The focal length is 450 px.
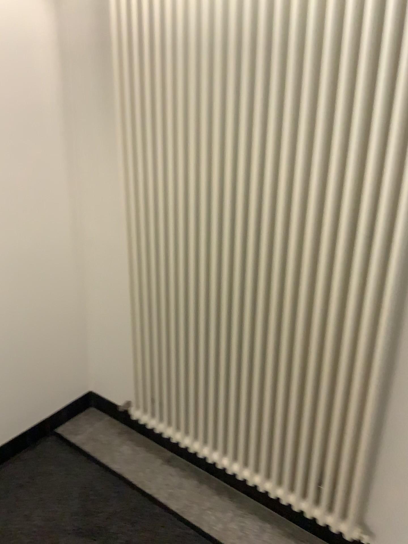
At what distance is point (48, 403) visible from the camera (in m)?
2.12

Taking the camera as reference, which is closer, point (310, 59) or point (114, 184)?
point (310, 59)

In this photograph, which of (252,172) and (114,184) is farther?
(114,184)

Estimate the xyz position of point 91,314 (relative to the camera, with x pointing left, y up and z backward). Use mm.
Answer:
(530, -230, -2150)

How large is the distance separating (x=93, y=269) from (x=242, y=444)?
978 millimetres

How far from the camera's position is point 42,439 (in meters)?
2.08

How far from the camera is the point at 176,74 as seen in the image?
54.8 inches

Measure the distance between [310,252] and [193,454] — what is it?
3.53 feet

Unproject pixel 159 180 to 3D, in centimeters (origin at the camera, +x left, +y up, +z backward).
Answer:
(15, 29, -156)

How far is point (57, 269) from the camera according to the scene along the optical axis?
2.01 m

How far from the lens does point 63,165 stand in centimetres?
193

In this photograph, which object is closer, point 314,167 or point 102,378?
point 314,167

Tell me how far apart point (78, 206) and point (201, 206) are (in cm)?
75

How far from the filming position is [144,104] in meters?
1.50

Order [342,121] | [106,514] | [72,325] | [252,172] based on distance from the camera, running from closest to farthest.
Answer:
[342,121] → [252,172] → [106,514] → [72,325]

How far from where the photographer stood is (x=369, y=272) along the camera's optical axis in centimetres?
120

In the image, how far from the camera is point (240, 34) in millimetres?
1230

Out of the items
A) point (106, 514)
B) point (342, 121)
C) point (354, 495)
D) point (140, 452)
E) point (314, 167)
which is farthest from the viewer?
point (140, 452)

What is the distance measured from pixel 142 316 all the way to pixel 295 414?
0.69 m

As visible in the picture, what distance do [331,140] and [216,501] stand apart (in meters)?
1.41

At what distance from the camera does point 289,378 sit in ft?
4.81

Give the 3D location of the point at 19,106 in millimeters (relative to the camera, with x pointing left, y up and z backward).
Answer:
(687, 597, -1694)

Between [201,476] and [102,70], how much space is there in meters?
1.66
